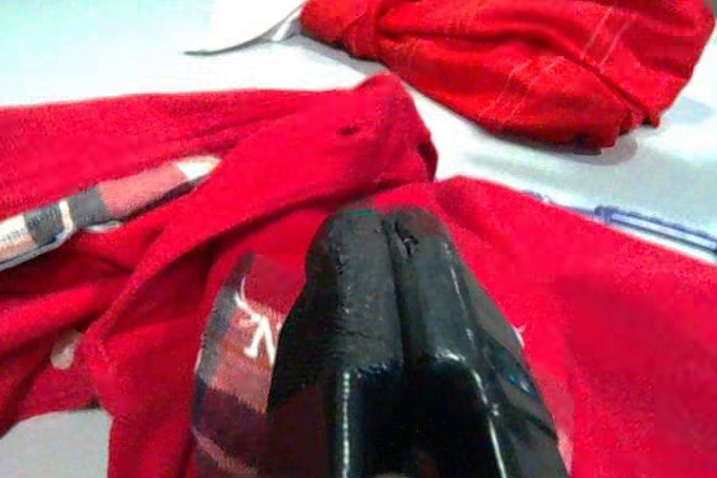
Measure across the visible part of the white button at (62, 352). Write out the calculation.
Physical size: about 1.2 cm
Edges: (58, 369), (69, 331)
Size in the image = sqrt((69 - 58)^2 + (369 - 331)^2) = 40 px
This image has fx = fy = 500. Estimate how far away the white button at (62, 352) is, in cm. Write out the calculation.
Depth = focal length * physical size / size in the image = 500 * 1.2 / 40 = 15.0 cm
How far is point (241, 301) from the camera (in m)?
0.122
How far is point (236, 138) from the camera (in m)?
0.184
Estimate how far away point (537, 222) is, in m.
0.209
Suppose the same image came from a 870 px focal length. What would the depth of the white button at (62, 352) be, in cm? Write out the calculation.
Depth = focal length * physical size / size in the image = 870 * 1.2 / 40 = 26.1 cm
